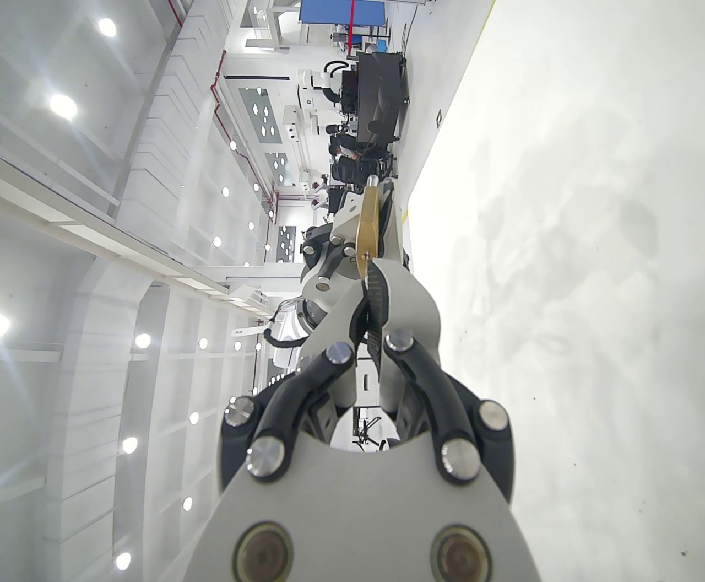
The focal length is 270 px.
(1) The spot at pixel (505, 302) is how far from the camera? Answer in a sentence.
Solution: The z-distance from the camera to the spot at pixel (505, 302) is 0.29 m.
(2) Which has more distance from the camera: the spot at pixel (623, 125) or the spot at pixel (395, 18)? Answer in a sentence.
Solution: Between the spot at pixel (395, 18) and the spot at pixel (623, 125), the object deeper in the scene is the spot at pixel (395, 18).
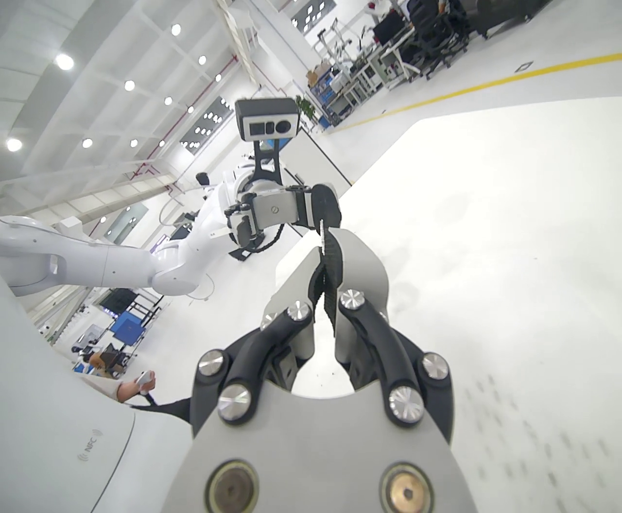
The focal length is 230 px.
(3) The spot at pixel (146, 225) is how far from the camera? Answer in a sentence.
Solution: The z-distance from the camera to the spot at pixel (146, 225) is 6.00 m.
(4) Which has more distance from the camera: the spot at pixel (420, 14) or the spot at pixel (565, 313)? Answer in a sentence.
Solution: Between the spot at pixel (565, 313) and the spot at pixel (420, 14), the object deeper in the scene is the spot at pixel (420, 14).
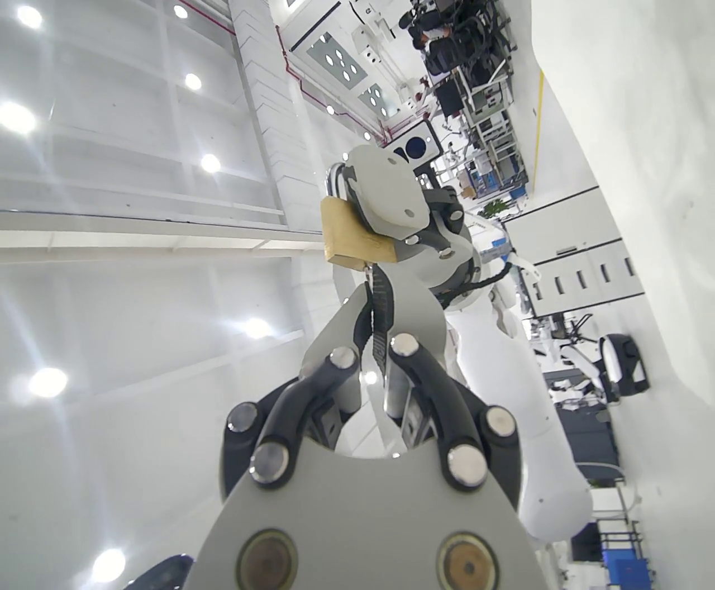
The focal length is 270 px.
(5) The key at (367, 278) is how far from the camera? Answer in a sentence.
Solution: The z-distance from the camera to the key at (367, 278) is 0.14 m.
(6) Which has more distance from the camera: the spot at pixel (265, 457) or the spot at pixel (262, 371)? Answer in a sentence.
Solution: Between the spot at pixel (262, 371) and the spot at pixel (265, 457), the object deeper in the scene is the spot at pixel (262, 371).
